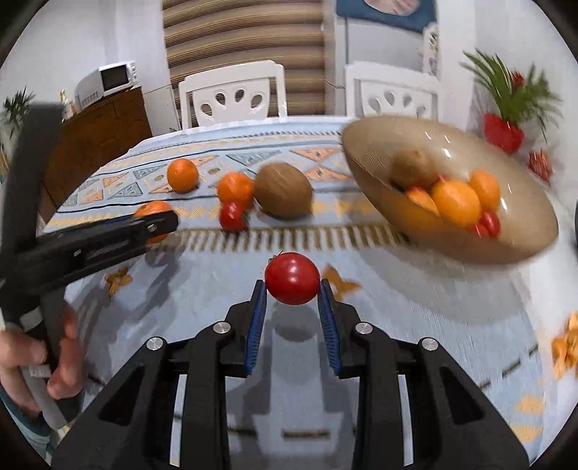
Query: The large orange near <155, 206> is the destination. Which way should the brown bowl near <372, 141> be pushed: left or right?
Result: left
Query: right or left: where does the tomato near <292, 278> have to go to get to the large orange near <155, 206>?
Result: left
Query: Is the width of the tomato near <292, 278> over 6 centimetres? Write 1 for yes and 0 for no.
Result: 0
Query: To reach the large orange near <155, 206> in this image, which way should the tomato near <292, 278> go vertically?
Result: up
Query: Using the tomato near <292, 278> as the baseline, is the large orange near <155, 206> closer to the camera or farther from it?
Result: farther
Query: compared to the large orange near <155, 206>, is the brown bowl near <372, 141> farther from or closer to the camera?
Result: farther
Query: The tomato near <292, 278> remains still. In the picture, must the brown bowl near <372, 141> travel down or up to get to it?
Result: down
